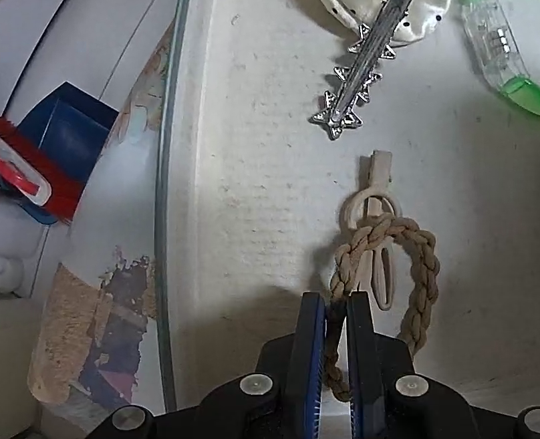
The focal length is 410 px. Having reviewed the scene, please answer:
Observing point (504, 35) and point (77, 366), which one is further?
point (77, 366)

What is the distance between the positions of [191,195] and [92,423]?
11.0 centimetres

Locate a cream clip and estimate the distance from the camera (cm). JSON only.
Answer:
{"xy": [376, 170], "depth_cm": 14.0}

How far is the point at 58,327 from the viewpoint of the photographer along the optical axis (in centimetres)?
15.8

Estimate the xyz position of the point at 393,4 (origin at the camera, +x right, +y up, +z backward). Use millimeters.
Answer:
(42, 77, -129)

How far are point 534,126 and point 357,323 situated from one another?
0.382 feet

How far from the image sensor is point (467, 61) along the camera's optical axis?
5.77 inches

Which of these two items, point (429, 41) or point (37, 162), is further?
point (37, 162)

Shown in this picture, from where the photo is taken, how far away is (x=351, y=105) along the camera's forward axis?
144 mm

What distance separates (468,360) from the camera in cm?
13.9

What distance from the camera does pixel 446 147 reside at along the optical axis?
14.4 cm

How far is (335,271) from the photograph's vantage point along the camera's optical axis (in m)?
0.137

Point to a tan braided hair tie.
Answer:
(420, 277)

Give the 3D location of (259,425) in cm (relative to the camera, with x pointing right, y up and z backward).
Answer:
(-0.3, -4.1, -7.6)

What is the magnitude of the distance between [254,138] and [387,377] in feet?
0.318

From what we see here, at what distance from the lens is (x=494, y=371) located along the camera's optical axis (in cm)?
13.8

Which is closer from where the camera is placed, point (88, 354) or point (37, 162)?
point (88, 354)

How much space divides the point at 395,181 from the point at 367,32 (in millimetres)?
56

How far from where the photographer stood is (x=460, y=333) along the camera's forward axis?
5.50 inches
